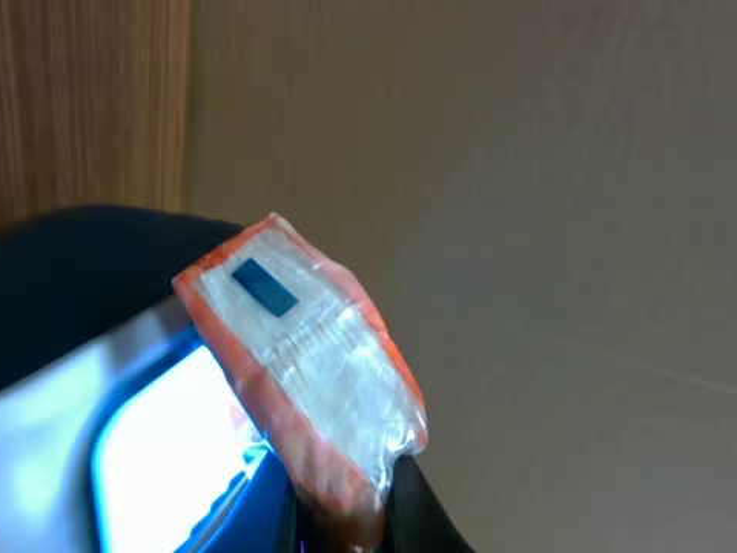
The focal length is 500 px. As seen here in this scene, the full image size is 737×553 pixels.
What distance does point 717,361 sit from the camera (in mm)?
228

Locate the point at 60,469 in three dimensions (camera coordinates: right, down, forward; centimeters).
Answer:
(-8.5, 5.3, 13.3)

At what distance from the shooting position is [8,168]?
13.7 cm

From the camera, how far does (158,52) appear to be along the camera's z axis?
0.20m

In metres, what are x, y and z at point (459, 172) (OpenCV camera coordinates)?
(0.039, -0.045, 0.219)

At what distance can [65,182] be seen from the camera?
0.526 ft

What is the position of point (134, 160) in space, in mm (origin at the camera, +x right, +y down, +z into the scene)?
(-94, -47, 195)

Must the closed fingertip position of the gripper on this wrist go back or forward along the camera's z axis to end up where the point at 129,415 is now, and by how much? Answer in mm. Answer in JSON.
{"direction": "forward", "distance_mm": 47}

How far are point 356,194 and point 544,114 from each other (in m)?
0.09

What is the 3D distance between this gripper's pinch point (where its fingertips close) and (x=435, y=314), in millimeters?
156

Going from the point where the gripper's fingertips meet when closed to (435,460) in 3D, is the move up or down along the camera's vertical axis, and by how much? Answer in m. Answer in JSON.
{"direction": "down", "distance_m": 0.067}

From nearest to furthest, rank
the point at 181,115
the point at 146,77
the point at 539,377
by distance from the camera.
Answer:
the point at 146,77 → the point at 181,115 → the point at 539,377

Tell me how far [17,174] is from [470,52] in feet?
0.55

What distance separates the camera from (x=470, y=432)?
0.27 metres

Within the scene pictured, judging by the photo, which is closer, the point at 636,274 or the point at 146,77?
the point at 146,77

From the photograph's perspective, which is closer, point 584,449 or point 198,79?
point 198,79

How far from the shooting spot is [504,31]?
0.643 feet

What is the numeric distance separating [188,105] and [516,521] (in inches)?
10.91

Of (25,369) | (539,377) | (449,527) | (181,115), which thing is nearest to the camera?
(449,527)

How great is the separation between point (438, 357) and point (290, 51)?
0.523 ft

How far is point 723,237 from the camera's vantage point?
0.21 metres

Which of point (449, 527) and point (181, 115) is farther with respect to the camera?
point (181, 115)

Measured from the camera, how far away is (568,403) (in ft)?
0.82

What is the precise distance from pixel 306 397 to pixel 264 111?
0.586 ft

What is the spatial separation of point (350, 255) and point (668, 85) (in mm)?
146

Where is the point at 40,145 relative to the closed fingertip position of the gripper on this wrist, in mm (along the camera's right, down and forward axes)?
(-95, -75, 52)

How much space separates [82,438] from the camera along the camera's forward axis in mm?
135
